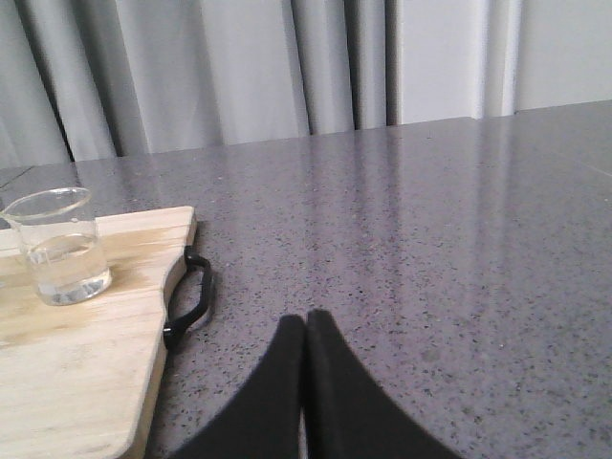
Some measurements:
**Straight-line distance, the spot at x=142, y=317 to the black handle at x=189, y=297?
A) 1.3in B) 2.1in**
B

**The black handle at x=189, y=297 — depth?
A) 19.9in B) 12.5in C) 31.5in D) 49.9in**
B

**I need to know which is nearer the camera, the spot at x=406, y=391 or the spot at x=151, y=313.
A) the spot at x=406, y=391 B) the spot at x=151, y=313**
A

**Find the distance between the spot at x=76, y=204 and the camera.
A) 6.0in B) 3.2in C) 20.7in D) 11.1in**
D

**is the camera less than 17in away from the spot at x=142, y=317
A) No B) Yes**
B

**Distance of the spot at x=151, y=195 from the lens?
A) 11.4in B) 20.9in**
B

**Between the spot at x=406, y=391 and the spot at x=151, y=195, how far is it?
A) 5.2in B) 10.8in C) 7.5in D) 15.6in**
D

